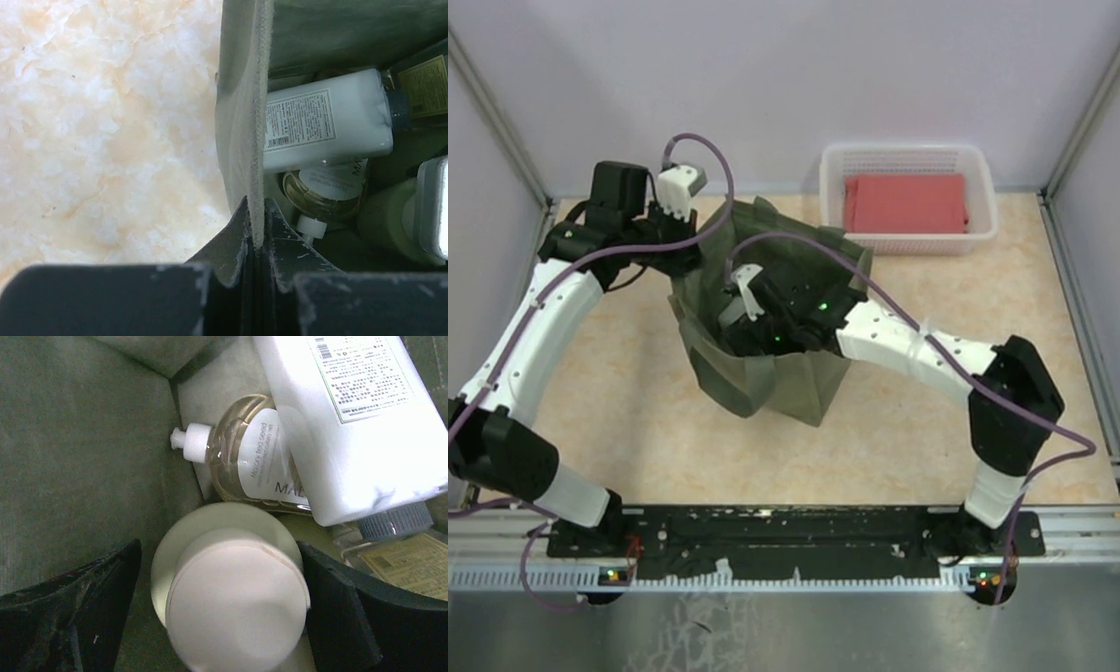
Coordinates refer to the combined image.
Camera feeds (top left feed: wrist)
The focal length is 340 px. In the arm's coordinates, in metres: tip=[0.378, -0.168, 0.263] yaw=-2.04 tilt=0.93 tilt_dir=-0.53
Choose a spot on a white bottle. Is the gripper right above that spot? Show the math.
White bottle: at (323, 123)
Going straight down, the gripper lands at: (245, 191)
Offset right in the picture ≈ 0.067 m
Offset up in the picture ≈ 0.062 m
Picture right, in the arm's axes = (cos(yaw), sin(yaw)) = (cos(-2.04), sin(-2.04)) = (-0.452, -0.892)
Picture up, in the arm's axes = (-sin(yaw), cos(yaw)) = (0.892, -0.452)
Move = offset right × picture right + offset up × picture up = 0.067 × (-0.452, -0.892) + 0.062 × (0.892, -0.452) = (0.025, -0.088) m
Target = tip + move = (0.378, -0.168) + (0.025, -0.088) = (0.403, -0.256) m
Length of the move = √(0.025² + (-0.088)²) = 0.091 m
Lined up (within 0.02 m)? 0.091 ≥ 0.02, so no
